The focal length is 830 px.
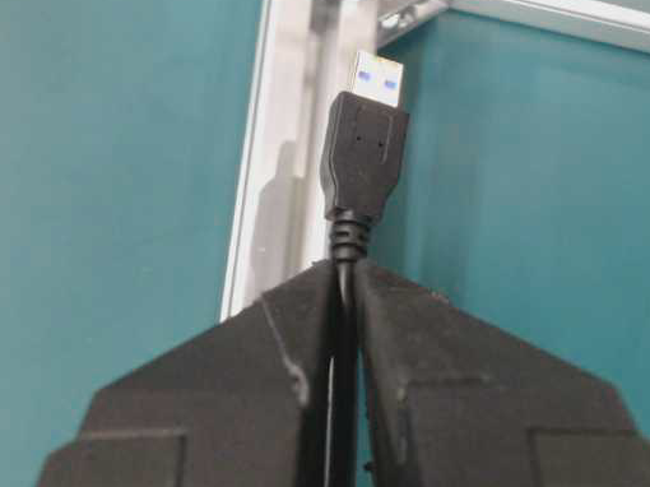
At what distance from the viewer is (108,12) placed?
23.4cm

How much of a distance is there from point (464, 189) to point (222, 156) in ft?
0.231

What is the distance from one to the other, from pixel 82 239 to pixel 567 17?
162mm

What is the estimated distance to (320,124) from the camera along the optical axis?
0.692ft

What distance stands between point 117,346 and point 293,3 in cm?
9.8

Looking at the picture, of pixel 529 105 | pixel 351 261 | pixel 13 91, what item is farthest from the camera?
pixel 529 105

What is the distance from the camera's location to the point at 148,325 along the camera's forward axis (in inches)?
8.03

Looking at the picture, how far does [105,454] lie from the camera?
2.83 inches

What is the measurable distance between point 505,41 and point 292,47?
0.085 metres

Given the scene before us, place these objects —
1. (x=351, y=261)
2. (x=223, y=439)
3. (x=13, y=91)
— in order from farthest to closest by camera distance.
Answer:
(x=13, y=91) → (x=351, y=261) → (x=223, y=439)

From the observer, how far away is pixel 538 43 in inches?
10.51

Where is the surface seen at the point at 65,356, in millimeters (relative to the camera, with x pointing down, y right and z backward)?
(27, -62, -197)

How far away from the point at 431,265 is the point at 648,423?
0.244 feet

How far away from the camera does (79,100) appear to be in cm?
22.2

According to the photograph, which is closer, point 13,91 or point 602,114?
point 13,91

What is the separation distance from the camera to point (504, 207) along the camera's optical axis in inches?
9.52

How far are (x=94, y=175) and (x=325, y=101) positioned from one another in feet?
0.206

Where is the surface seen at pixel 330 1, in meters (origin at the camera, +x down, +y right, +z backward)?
(-0.065, 0.002, -0.223)

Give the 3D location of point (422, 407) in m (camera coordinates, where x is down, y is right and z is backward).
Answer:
(0.016, 0.009, -0.079)

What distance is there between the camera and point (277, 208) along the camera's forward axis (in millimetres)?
196

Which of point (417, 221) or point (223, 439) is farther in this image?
point (417, 221)

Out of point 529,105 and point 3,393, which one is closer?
point 3,393

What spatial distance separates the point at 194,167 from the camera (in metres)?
0.223
